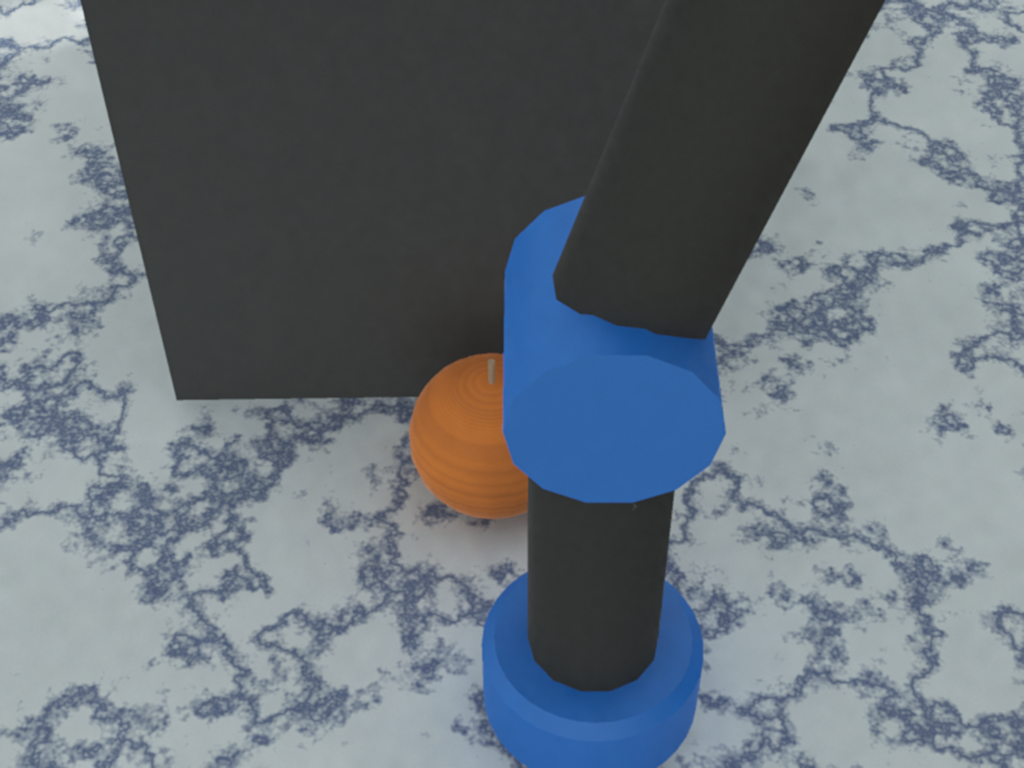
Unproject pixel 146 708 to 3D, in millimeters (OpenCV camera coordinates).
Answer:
(-122, 108, 499)

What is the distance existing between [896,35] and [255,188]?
403 millimetres

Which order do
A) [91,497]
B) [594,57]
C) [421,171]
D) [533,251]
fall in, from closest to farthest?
[533,251] < [594,57] < [421,171] < [91,497]

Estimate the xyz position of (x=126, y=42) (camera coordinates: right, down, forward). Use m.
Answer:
(-0.123, -0.109, 0.479)

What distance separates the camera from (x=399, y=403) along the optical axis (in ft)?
1.96

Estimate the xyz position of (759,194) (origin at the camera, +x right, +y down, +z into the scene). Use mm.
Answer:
(54, -41, 325)

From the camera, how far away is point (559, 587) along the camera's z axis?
43.0 centimetres

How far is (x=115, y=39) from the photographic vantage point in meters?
0.48

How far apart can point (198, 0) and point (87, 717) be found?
9.31 inches

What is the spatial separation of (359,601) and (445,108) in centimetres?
17.4

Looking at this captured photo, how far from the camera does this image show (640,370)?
0.35m

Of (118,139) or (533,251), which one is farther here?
(118,139)

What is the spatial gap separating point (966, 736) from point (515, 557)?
165mm

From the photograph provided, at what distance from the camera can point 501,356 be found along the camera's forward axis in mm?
540

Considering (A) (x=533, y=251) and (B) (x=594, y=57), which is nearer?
(A) (x=533, y=251)

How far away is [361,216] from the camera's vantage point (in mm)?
532

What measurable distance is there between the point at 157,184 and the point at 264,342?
0.08 metres

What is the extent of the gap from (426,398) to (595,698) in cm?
13.0

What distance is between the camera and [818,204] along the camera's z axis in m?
0.68

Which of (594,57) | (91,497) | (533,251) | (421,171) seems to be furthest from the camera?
(91,497)

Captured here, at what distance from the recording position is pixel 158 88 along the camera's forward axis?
1.614 feet

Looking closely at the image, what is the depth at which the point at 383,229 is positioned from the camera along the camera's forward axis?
1.760 feet

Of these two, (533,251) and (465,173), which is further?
(465,173)
